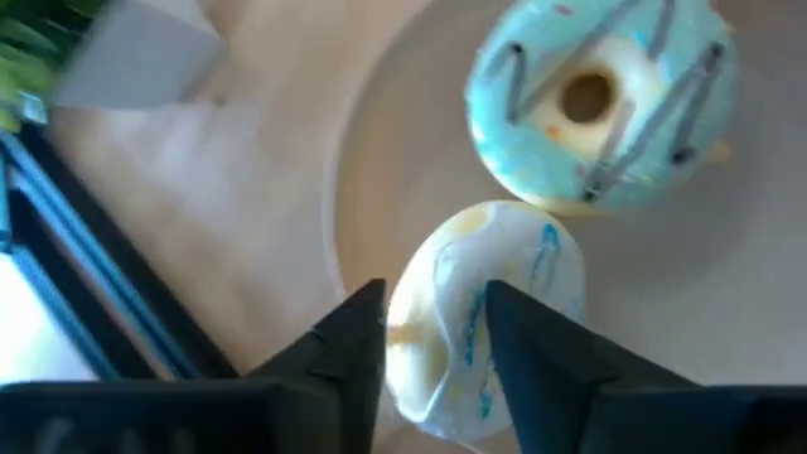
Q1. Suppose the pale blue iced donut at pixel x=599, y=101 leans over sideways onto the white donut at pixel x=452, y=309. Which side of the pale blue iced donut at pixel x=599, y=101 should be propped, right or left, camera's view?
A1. left

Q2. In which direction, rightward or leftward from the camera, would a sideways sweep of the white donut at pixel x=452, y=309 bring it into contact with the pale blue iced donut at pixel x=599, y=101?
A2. rightward

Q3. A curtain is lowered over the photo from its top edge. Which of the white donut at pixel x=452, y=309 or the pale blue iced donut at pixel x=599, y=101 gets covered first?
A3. the pale blue iced donut

